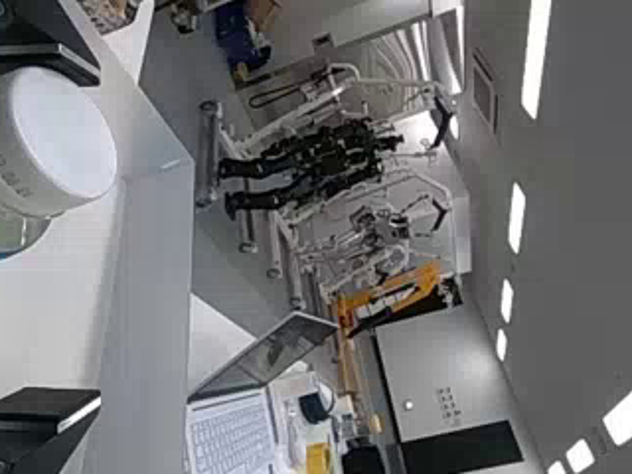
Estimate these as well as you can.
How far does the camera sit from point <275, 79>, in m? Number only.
4.73
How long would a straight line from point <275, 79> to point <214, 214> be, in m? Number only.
2.26
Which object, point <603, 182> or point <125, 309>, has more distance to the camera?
point <603, 182>
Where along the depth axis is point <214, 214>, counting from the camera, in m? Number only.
3.14
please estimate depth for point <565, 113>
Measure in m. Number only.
3.54
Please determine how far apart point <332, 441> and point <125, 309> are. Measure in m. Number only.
1.27
